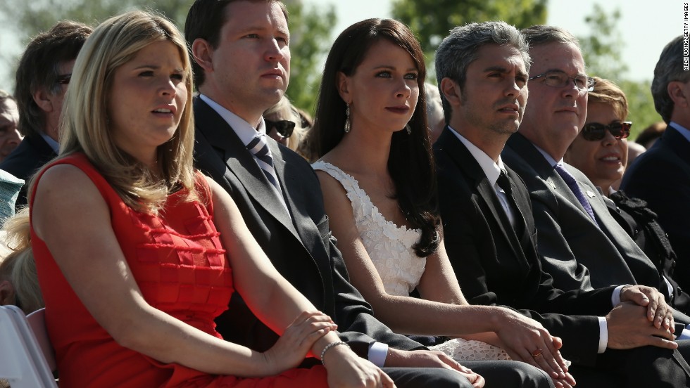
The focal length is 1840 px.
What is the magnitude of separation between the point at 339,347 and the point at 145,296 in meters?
0.62

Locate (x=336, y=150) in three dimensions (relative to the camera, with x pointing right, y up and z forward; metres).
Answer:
(-0.04, 0.20, 8.43)

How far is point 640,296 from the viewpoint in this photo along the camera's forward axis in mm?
8461

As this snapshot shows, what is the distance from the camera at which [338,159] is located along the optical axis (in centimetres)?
832

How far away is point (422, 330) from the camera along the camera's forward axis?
750 cm

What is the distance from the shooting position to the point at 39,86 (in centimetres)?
952

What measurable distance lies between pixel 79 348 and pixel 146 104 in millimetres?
877

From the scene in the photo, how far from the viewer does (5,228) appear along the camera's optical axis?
262 inches

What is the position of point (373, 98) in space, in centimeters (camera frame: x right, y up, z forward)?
(13, 43, 827)

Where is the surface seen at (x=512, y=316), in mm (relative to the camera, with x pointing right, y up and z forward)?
(675, -496, 7410)

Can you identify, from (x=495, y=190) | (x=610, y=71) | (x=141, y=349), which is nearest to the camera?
(x=141, y=349)

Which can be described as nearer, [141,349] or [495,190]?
[141,349]

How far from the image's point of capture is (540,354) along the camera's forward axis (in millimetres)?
7273

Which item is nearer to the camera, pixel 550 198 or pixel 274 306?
pixel 274 306

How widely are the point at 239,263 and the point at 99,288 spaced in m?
0.87

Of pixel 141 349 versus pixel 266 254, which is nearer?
pixel 141 349

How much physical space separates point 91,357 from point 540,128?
220 inches

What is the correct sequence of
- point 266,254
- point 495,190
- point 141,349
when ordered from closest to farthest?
point 141,349, point 266,254, point 495,190

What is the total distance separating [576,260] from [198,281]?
173 inches

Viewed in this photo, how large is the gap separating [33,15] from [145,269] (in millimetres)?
70488

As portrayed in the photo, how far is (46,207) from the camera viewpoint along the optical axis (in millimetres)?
5504

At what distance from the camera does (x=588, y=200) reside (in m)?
10.6

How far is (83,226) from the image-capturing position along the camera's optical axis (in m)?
5.46
